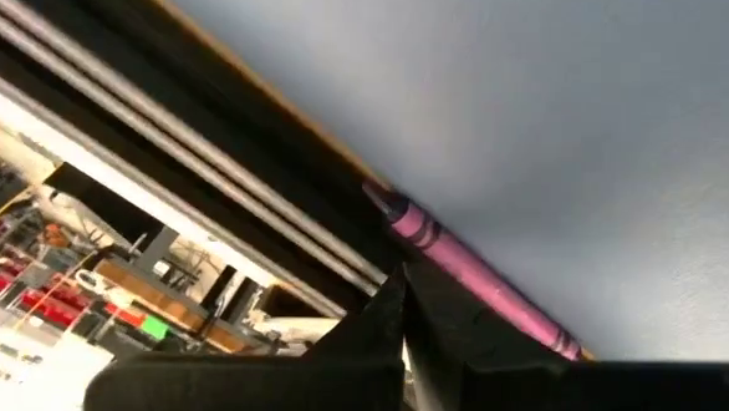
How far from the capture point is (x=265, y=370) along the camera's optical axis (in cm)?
3.5

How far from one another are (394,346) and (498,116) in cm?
4.4

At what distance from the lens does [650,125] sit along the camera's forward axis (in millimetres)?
60

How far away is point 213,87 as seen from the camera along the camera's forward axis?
101 millimetres

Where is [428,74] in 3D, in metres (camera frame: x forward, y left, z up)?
(0.072, -0.011, 0.023)

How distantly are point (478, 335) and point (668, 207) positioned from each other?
41 millimetres

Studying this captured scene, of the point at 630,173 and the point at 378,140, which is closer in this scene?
the point at 630,173

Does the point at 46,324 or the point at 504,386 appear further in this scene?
the point at 46,324

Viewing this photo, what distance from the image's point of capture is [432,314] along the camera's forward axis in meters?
0.07

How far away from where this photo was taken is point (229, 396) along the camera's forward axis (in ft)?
0.12

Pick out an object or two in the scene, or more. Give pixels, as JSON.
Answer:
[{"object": "purple crayon", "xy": [469, 275]}]

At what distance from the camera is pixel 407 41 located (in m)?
0.07

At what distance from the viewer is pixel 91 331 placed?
1.95 m

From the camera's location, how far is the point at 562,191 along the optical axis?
79 mm

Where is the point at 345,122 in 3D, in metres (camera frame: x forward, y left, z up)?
(0.093, 0.004, 0.019)

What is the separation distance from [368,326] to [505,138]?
0.04 m

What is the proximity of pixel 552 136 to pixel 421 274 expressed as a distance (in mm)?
44

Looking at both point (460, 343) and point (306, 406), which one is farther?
point (460, 343)
